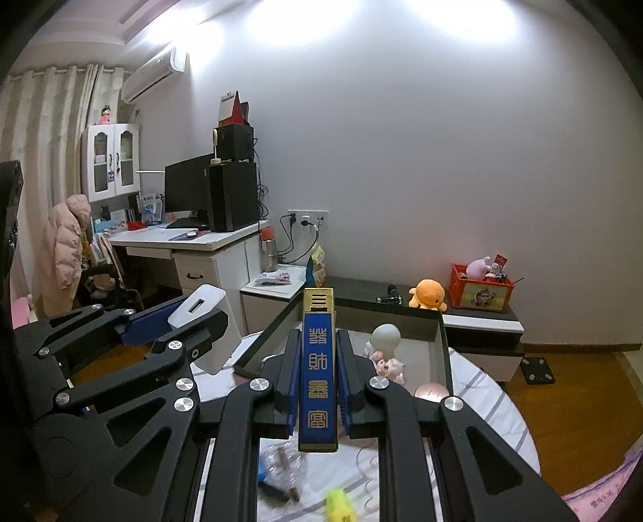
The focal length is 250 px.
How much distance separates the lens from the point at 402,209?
121.9 centimetres

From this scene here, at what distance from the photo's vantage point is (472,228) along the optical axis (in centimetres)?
112.2

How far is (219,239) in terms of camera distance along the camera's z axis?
1067 millimetres

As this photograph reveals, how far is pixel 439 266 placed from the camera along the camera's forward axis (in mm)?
1254

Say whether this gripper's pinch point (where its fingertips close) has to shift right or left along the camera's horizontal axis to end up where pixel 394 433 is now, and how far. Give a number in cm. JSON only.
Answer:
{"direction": "right", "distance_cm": 1.9}

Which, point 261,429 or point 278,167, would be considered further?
point 278,167

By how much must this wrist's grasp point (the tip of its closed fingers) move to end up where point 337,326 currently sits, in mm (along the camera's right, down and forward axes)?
(39, 62, 341)

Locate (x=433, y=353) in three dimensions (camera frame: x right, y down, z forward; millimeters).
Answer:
(200, 133, 375)

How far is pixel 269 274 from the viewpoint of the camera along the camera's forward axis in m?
1.40

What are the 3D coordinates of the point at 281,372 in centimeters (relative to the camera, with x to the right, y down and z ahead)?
(-1.2, 3.4, 8.3)

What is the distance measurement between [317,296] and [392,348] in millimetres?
262

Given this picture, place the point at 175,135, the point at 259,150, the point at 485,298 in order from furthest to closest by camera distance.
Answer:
the point at 175,135 → the point at 259,150 → the point at 485,298

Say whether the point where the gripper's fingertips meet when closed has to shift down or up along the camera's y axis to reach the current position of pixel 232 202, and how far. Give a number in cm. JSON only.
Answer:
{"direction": "up", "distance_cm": 41.5}

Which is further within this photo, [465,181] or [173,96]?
[173,96]

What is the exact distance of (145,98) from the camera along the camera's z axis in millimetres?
1454

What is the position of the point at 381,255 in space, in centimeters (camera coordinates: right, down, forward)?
(36.1, -11.3, 134.8)

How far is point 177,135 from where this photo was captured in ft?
4.90

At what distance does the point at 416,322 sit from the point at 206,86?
1.95 m

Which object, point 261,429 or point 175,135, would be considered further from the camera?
point 175,135

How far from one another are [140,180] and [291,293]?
6.328ft

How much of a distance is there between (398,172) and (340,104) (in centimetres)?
48.9

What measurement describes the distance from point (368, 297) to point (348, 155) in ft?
2.48

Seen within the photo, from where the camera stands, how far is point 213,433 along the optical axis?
6.2cm

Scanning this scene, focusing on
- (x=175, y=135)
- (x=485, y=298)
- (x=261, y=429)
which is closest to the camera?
(x=261, y=429)

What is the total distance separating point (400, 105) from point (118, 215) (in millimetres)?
2419

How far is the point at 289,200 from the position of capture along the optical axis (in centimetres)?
140.3

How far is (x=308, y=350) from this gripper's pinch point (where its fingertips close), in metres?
0.03
